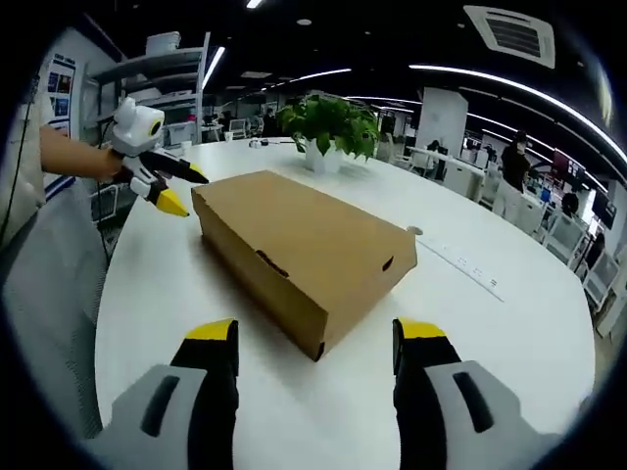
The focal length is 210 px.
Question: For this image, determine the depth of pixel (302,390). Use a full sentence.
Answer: Looking through the camera, pixel (302,390) is about 146 mm away.

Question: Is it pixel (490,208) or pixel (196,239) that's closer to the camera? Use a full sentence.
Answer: Of pixel (490,208) and pixel (196,239), the lower depth value goes to pixel (196,239).

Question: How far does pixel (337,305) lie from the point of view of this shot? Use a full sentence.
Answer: The depth of pixel (337,305) is 127 mm.

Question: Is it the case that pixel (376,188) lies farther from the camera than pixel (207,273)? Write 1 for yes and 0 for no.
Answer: 1

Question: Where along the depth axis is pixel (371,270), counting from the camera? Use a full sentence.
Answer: From the viewpoint of this photo, pixel (371,270) is 158 mm away.

